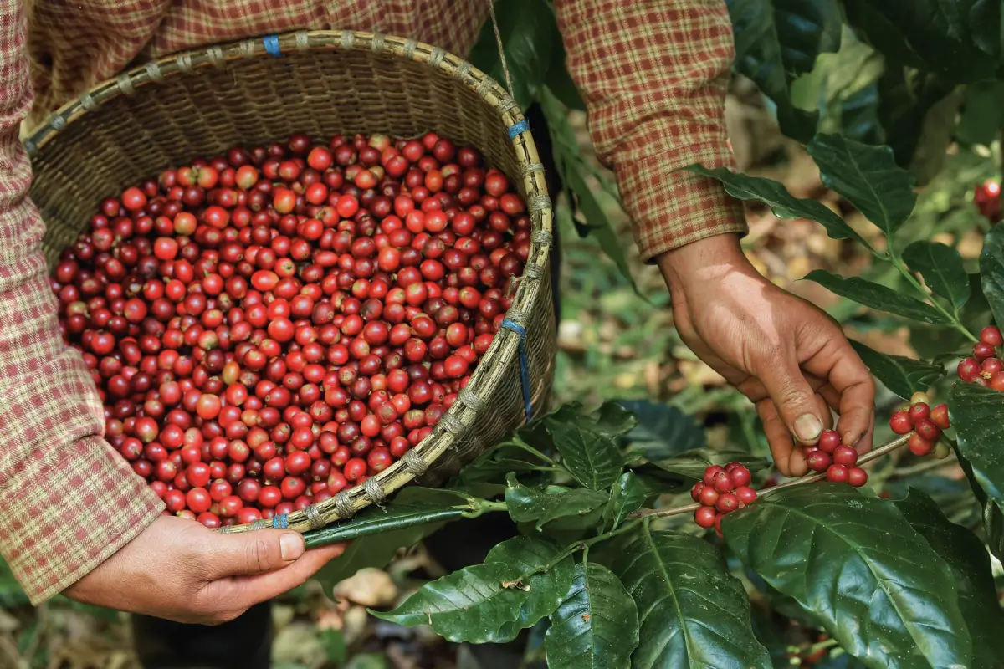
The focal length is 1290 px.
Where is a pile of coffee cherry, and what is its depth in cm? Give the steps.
Location: (289, 314)
Edges: (100, 394), (522, 210)
Size in pixels = √((522 - 100)² + (394 - 210)²) = 460 px
Physical size ≈ 32.7 cm
Distance = focal length · physical size / size in pixels = 1290 · 32.7 / 460 = 91.7 cm
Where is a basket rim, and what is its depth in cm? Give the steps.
Location: (534, 206)
Edges: (253, 38), (478, 411)
Size in pixels = √((478 - 253)² + (411 - 38)²) = 436 px
Physical size ≈ 26.8 cm
Distance = focal length · physical size / size in pixels = 1290 · 26.8 / 436 = 79.3 cm
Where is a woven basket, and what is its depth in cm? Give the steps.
Location: (322, 110)
Edges: (130, 70), (555, 347)
Size in pixels = √((555 - 130)² + (347 - 70)²) = 507 px
Physical size ≈ 34.7 cm
Distance = focal length · physical size / size in pixels = 1290 · 34.7 / 507 = 88.3 cm
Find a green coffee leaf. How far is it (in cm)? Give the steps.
Location: (480, 599)
Edges: (377, 617), (571, 569)
Size in pixels = √((571 - 377)² + (617 - 569)²) = 200 px
Physical size ≈ 10.5 cm
Distance = focal length · physical size / size in pixels = 1290 · 10.5 / 200 = 67.7 cm
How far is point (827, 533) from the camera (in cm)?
66.2
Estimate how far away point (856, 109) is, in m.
1.024
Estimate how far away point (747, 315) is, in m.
0.773
